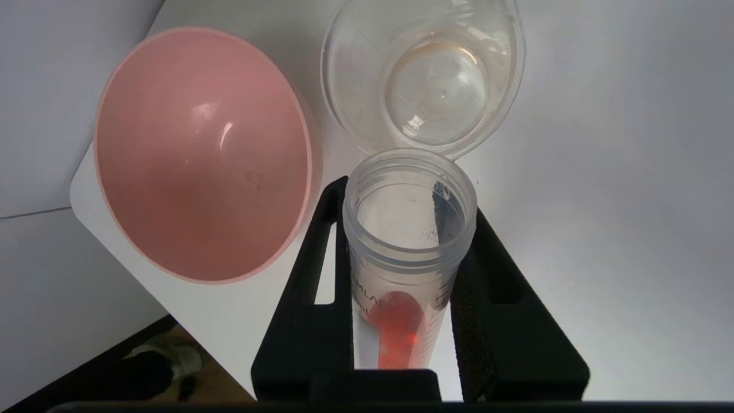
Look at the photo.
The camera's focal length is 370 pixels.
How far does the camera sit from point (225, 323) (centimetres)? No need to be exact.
Approximately 33 centimetres.
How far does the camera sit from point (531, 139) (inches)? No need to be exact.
Approximately 9 inches.
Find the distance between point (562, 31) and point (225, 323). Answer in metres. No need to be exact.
Approximately 0.34 metres.
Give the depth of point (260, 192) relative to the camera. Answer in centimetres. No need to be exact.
Approximately 28 centimetres.
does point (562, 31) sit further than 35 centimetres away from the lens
No.
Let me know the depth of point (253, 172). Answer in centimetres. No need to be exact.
Approximately 28 centimetres.
